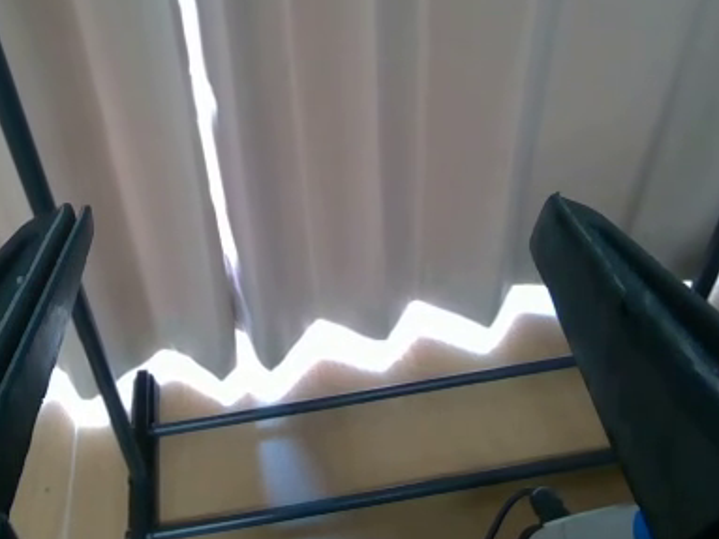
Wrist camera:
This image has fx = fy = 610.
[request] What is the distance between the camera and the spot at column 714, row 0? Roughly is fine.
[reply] 82 cm
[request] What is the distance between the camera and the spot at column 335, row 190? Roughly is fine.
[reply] 86 cm
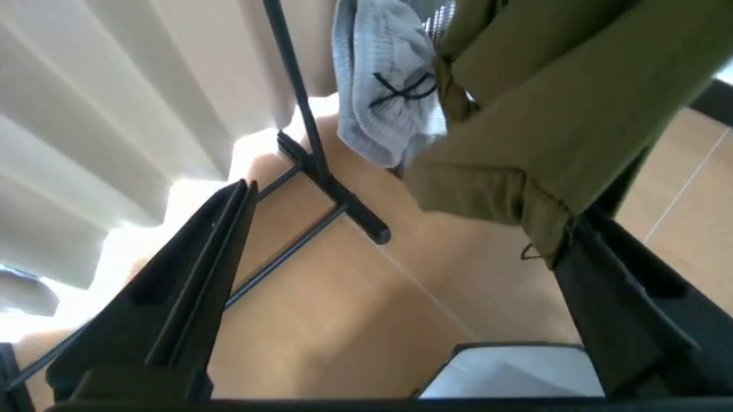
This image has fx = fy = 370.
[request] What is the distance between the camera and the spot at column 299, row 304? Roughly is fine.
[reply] 78 cm
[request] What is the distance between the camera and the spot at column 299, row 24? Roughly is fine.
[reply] 83 cm
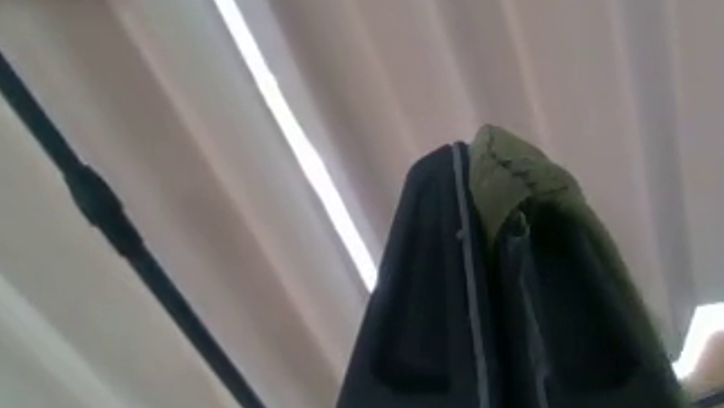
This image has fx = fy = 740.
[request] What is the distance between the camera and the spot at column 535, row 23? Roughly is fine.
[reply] 86 cm
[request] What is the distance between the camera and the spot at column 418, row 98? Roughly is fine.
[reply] 90 cm
